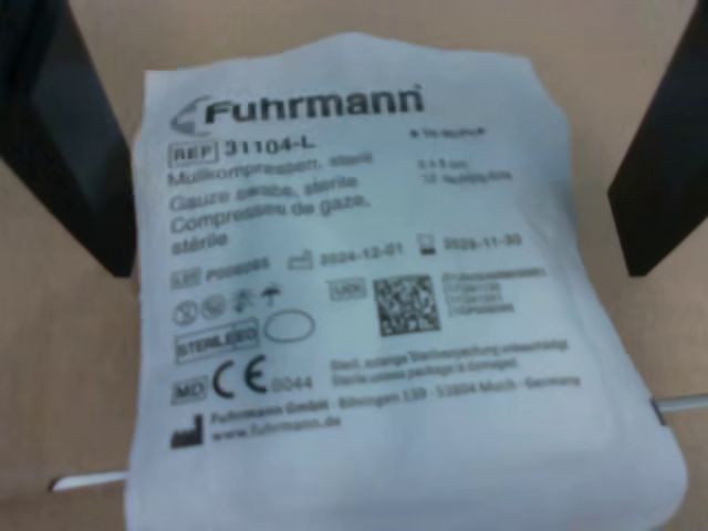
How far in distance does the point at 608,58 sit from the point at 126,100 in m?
0.120

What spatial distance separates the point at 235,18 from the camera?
6.38 inches

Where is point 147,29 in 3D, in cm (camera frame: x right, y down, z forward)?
(-4.7, -5.3, 15.5)

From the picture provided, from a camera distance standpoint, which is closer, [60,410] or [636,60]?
[60,410]

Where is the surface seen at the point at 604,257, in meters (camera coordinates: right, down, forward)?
(0.051, -0.001, 0.143)

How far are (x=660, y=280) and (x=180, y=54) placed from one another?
4.48 inches

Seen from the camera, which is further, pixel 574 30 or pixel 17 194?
pixel 574 30

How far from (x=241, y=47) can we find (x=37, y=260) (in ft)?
0.224

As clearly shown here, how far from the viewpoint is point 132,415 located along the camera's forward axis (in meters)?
0.111

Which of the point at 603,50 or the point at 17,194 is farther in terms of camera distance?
the point at 603,50

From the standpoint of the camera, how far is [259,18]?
0.164 metres

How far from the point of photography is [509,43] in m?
0.175

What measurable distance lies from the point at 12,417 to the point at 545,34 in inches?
5.94

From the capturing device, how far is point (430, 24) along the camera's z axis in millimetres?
174

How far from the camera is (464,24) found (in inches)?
6.92

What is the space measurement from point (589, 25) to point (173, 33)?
10.9 cm

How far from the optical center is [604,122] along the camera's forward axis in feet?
0.539

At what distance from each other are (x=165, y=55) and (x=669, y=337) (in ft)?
0.396

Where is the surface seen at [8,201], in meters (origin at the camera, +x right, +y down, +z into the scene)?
(-0.063, -0.011, 0.125)

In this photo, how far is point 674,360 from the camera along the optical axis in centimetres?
13.2

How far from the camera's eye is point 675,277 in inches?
5.62
